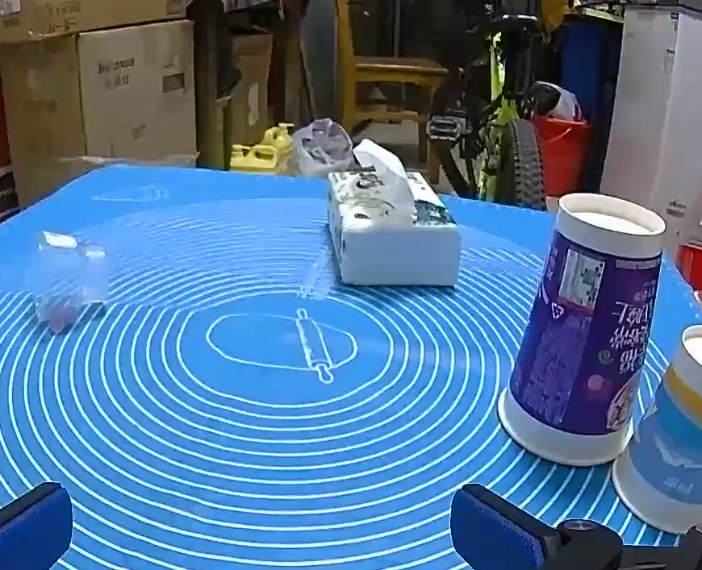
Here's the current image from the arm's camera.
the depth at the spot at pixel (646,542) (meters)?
about 0.248 meters
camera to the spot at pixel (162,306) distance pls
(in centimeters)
about 41.3 centimeters
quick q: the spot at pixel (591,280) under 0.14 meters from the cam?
no
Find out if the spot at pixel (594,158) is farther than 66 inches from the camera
yes
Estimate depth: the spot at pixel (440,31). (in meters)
about 3.002 meters
